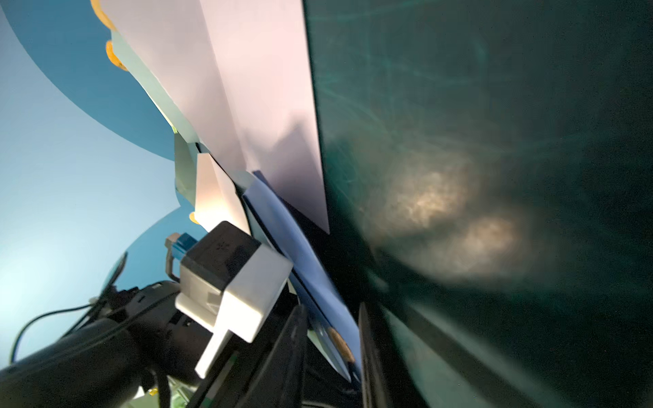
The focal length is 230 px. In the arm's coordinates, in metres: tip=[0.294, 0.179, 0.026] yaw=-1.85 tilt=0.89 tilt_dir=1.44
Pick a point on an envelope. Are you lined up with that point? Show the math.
Envelope: at (282, 225)
Spot straight below the gripper: (363, 291)
Offset right in the image ~ -0.055 m
Offset up in the image ~ 0.006 m
Image right, in the arm's axes = (cos(yaw), sin(yaw)) = (cos(-1.85), sin(-1.85)) = (-0.276, -0.961)
Image up, in the arm's axes = (-sin(yaw), cos(yaw)) = (0.961, -0.276)
Move = offset right * image right + offset up * image up = -0.055 * (-0.276, -0.961) + 0.006 * (0.961, -0.276) = (0.021, 0.051) m
Target = tip + move = (0.294, 0.179) + (0.021, 0.051) = (0.315, 0.230) m
Distance to move = sqrt(0.021**2 + 0.051**2) = 0.055 m
Lined up (within 0.02 m)? 0.055 >= 0.02, so no
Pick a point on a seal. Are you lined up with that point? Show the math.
Seal: at (340, 344)
Spot straight below the gripper: (363, 291)
Offset right in the image ~ -0.006 m
Offset up in the image ~ -0.048 m
Image right, in the arm's axes = (cos(yaw), sin(yaw)) = (cos(-1.85), sin(-1.85)) = (-0.276, -0.961)
Image up, in the arm's axes = (-sin(yaw), cos(yaw)) = (0.961, -0.276)
Move = offset right * image right + offset up * image up = -0.006 * (-0.276, -0.961) + (-0.048) * (0.961, -0.276) = (-0.044, 0.019) m
Target = tip + move = (0.294, 0.179) + (-0.044, 0.019) = (0.250, 0.198) m
Distance to move = sqrt((-0.044)**2 + 0.019**2) = 0.048 m
Lined up (within 0.02 m)? 0.048 >= 0.02, so no
